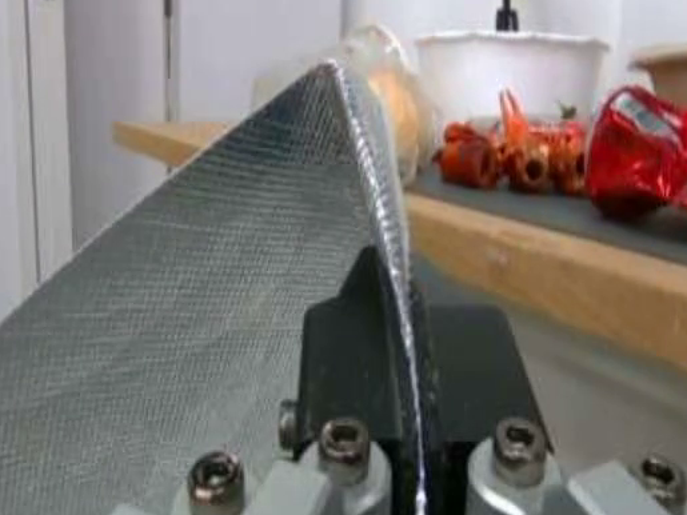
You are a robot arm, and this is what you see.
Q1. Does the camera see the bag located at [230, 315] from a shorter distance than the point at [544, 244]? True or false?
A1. true

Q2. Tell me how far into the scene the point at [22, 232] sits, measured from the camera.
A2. 40.4 inches

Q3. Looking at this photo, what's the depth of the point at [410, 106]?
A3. 18.7 inches

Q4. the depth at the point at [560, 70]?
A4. 27.1 inches

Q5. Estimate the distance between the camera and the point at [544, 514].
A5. 3.4 inches

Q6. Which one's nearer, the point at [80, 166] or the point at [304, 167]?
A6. the point at [304, 167]

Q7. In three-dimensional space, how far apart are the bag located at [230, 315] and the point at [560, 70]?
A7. 23.7 inches

